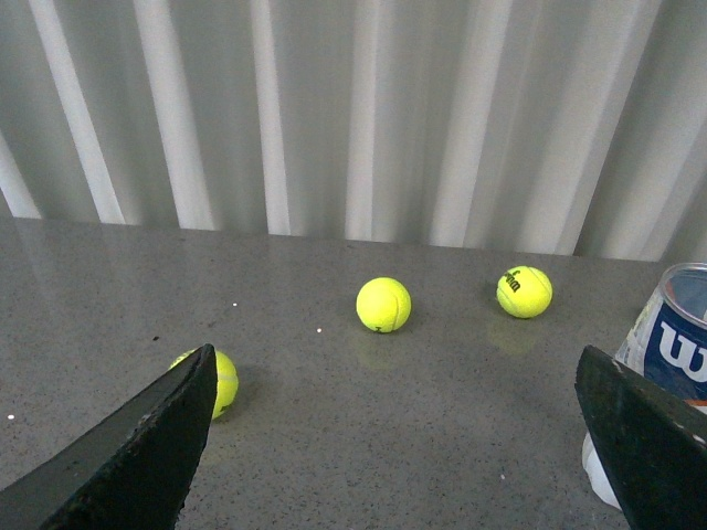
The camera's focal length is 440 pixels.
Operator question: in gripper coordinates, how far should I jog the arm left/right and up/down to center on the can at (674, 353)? right 20.3 cm / down 12.2 cm
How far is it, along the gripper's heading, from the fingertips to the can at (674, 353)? 14.4 cm
